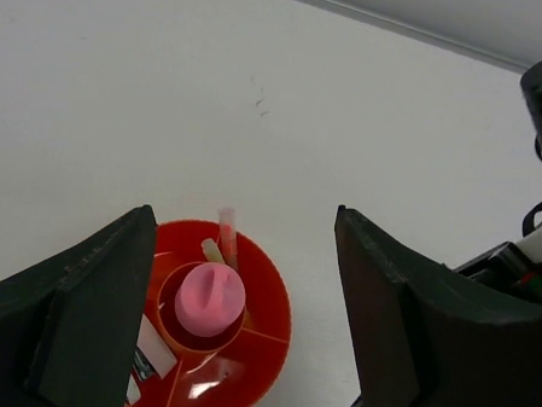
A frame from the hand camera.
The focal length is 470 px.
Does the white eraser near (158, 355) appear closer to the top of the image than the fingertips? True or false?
False.

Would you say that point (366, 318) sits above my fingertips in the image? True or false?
False.

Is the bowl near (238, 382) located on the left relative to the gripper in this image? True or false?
True.

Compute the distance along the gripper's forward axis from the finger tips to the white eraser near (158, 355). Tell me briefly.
About 19 mm along the axis.

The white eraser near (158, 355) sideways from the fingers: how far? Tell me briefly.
Just about 63 mm left.

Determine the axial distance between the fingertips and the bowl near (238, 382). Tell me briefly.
20 mm in the pointing direction.

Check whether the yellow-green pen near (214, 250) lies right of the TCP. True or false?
False.

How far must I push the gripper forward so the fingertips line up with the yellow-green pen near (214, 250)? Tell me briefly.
It's 92 mm.

